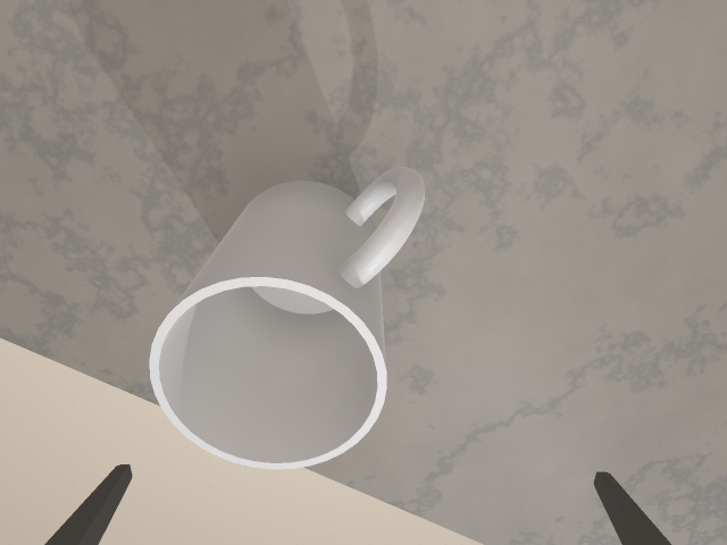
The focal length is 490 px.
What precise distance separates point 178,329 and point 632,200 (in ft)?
0.71

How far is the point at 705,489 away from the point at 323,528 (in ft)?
4.66

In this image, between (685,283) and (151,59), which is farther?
(685,283)

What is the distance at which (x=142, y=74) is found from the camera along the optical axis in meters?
0.22

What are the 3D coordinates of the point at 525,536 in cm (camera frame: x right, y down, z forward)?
(11.4, 18.6, 34.6)

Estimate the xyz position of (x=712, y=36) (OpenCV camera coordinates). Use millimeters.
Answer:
(150, -101, 210)

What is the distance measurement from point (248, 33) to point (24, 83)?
0.10 m

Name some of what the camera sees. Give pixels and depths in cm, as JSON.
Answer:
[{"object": "mug", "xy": [284, 344], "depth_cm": 23.7}]

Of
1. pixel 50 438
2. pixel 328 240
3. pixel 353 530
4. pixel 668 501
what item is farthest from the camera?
pixel 353 530

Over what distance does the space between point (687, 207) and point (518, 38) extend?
120mm

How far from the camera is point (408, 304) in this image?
267 mm

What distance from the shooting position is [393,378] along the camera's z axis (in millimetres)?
288

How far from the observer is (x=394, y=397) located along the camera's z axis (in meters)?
0.29

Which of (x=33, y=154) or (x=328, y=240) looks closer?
(x=328, y=240)

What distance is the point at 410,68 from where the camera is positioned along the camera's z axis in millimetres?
216

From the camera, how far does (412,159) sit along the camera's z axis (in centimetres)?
23.3

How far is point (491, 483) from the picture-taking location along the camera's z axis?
1.063ft

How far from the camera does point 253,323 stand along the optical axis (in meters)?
0.24
